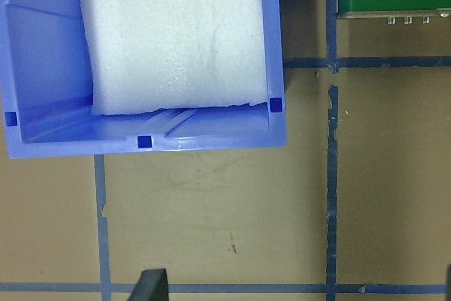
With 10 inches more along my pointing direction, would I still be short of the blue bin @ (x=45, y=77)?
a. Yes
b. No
b
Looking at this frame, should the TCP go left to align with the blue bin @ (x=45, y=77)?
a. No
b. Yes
b
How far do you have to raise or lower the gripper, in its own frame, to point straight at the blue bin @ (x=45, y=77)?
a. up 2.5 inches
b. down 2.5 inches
a
